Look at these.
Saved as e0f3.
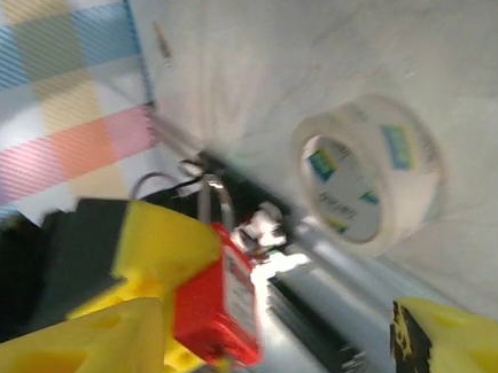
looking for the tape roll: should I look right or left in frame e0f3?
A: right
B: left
A: right
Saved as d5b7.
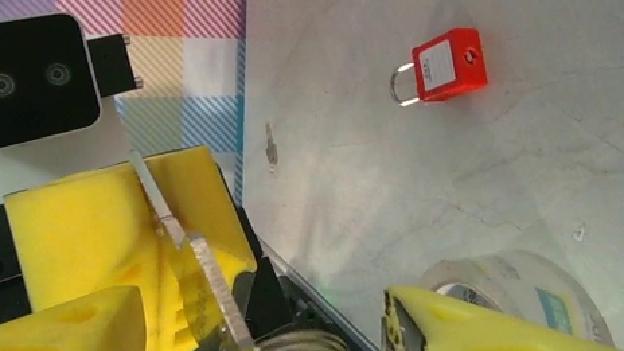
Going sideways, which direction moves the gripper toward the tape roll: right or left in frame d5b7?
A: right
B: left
A: right
